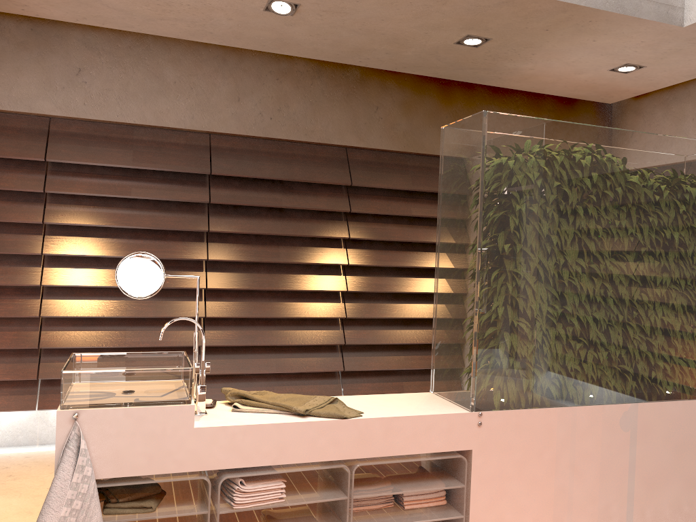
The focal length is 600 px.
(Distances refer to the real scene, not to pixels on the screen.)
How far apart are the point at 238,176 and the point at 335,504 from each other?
2.36 meters

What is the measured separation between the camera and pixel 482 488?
2.43 m

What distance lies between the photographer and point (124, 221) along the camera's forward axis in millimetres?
3801

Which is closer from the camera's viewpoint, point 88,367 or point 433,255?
point 88,367

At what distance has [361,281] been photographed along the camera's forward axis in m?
4.36

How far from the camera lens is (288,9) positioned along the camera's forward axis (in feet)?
10.5

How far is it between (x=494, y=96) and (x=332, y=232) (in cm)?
173

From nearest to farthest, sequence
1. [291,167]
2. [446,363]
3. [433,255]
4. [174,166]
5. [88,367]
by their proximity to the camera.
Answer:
[88,367] < [446,363] < [174,166] < [291,167] < [433,255]

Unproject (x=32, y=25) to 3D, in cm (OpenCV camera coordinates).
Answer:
(-192, -143, 366)

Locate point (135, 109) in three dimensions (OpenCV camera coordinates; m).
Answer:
(-1.36, -0.97, 3.87)

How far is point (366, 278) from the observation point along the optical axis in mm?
4391

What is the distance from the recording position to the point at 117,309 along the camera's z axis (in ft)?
12.5

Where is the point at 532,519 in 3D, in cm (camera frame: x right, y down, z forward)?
(77, 108, 251)

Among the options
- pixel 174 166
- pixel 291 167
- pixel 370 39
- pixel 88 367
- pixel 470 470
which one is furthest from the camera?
pixel 291 167

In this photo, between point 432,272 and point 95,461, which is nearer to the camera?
point 95,461

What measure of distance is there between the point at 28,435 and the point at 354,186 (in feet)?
8.86

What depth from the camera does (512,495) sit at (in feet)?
8.12

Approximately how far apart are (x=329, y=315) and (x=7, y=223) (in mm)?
2122

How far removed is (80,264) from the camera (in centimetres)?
378

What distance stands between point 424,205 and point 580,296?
6.83 feet

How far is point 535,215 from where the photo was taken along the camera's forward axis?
2478 mm

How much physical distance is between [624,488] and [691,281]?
0.99 m

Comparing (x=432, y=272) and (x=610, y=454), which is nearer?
(x=610, y=454)
